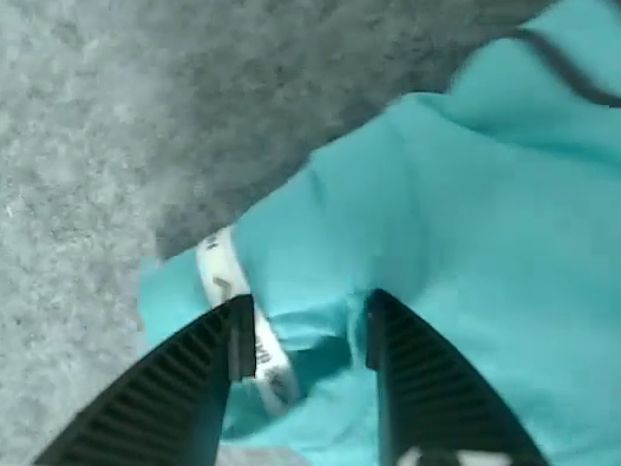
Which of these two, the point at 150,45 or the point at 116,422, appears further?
the point at 150,45

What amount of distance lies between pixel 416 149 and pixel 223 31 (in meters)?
0.06

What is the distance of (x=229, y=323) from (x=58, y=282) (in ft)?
0.21

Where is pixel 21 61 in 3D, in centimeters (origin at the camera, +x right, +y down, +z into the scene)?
(-7.2, -4.3, 13.0)

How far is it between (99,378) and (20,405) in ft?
0.09

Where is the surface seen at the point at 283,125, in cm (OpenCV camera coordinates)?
(-0.7, -2.7, 13.5)

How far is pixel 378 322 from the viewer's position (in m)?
0.12

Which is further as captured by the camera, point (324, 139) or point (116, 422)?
point (324, 139)

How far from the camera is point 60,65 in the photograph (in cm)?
13.0

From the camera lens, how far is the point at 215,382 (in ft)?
0.34

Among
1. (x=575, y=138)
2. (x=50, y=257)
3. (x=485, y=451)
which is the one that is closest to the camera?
(x=485, y=451)

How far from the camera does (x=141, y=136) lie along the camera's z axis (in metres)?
0.14

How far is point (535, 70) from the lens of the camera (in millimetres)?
121

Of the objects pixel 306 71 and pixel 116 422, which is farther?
pixel 306 71

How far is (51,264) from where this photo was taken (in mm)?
147

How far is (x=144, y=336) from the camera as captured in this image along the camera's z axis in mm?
155

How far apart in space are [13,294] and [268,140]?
0.09 m

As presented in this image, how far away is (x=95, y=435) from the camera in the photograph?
8.4 cm

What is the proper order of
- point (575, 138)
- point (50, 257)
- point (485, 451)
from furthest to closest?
point (50, 257), point (575, 138), point (485, 451)

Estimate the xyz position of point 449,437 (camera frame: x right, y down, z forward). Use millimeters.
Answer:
(22, 32, 86)

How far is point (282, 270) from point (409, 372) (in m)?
0.04

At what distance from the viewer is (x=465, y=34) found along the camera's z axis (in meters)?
0.13
